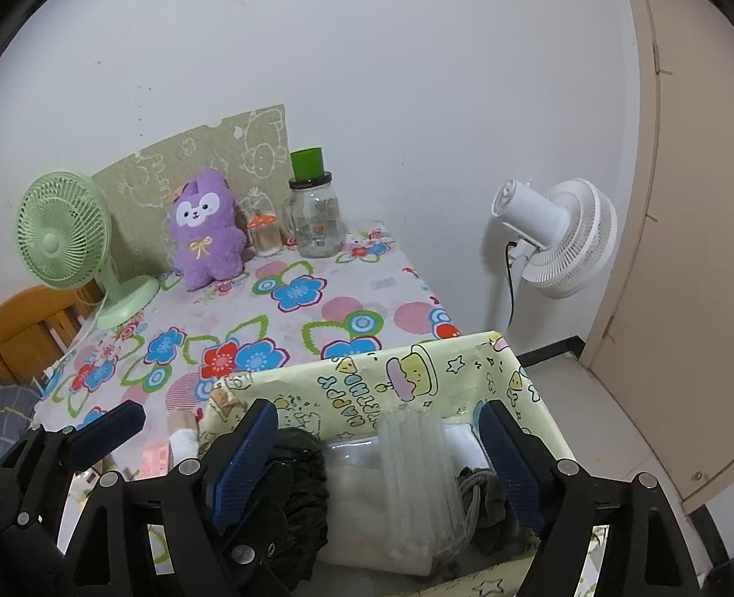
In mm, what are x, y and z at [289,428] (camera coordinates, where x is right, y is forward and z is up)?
(-54, 196, -89)

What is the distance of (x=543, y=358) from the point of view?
1.15m

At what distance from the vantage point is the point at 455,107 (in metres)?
0.56

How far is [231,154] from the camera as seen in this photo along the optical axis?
0.52 meters

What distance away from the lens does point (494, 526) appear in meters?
0.12

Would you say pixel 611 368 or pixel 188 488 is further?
pixel 611 368

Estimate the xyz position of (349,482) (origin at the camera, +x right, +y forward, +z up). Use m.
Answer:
(-0.012, 0.177, -0.120)

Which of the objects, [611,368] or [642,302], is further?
[611,368]

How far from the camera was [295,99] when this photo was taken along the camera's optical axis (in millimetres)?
494

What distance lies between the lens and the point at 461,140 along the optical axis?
0.60m

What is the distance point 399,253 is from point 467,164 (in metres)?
0.31

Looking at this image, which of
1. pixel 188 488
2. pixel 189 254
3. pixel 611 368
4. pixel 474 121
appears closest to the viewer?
pixel 188 488

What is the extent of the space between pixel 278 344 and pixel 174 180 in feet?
1.47

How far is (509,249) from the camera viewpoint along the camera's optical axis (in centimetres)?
61.0

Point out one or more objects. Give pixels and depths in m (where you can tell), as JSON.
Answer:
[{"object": "clear ribbed plastic pack", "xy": [420, 480]}, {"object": "yellow cartoon-print box", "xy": [430, 375], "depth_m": 0.197}, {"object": "purple plush toy", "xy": [205, 229], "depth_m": 0.476}]

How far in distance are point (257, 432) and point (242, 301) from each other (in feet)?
1.28

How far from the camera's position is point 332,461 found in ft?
0.69

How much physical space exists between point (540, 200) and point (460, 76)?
318mm
